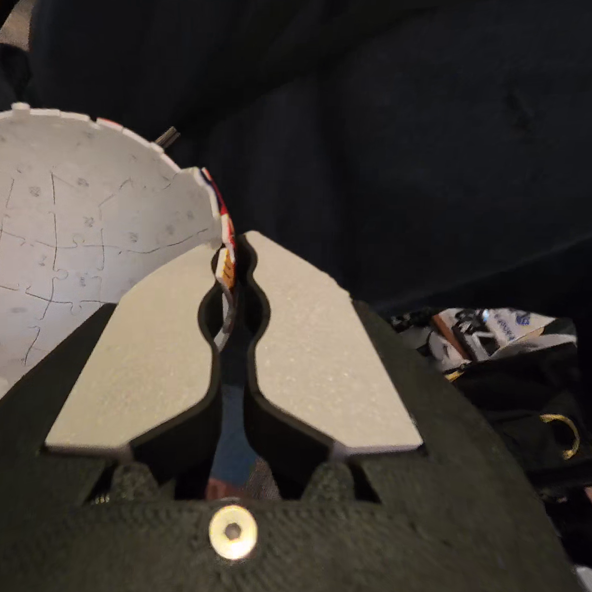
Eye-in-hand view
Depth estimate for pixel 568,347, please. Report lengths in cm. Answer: 153.5
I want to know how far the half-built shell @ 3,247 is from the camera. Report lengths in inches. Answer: 5.9
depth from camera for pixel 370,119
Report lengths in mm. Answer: 181
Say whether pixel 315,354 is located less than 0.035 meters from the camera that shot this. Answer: Nope.
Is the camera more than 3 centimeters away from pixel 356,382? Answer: Yep.
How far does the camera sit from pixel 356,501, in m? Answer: 0.062
